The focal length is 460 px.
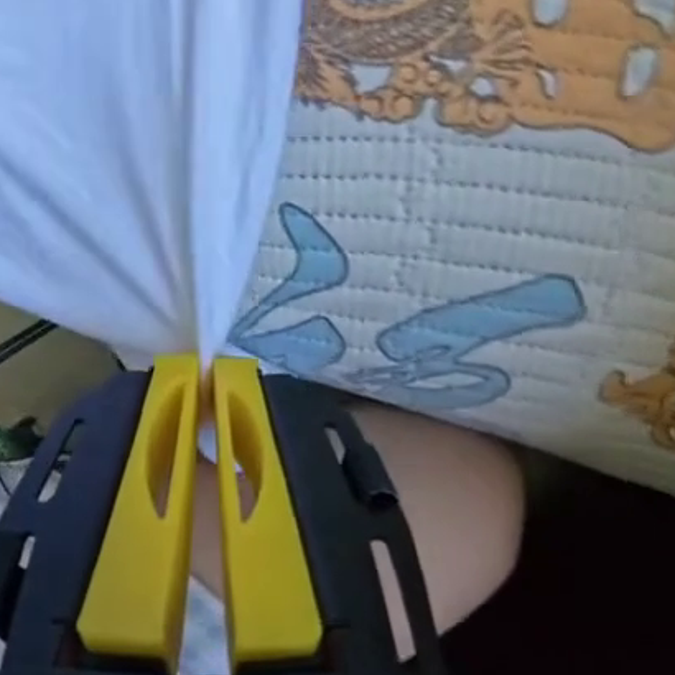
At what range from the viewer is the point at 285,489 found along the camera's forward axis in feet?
0.27

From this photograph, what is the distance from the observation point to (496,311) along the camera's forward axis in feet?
0.57

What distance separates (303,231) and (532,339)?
3.79 inches

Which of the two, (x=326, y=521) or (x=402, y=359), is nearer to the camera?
(x=326, y=521)

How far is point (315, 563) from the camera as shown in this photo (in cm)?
6.9

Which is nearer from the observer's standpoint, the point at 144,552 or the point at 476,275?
the point at 144,552

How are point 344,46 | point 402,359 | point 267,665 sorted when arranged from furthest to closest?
point 402,359 → point 344,46 → point 267,665

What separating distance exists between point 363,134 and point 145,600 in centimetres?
15.5

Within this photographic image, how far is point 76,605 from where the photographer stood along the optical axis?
5.3cm

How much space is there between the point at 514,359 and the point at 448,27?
0.12 metres

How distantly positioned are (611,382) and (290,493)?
0.15 metres

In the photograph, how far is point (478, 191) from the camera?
157 millimetres

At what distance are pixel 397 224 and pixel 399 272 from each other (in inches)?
0.71

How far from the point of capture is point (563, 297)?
164 millimetres

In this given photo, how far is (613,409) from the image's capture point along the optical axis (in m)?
0.18

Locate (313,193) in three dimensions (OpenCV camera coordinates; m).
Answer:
(-0.007, -0.054, 0.172)

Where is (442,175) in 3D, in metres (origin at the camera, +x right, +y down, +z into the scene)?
(0.038, -0.055, 0.158)

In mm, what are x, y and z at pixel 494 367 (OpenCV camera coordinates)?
(64, 11, 187)

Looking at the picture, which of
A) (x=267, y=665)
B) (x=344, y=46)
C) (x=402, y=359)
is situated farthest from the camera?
(x=402, y=359)

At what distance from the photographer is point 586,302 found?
162mm

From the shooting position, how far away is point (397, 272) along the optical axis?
0.18 m

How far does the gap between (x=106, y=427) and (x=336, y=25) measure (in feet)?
0.49
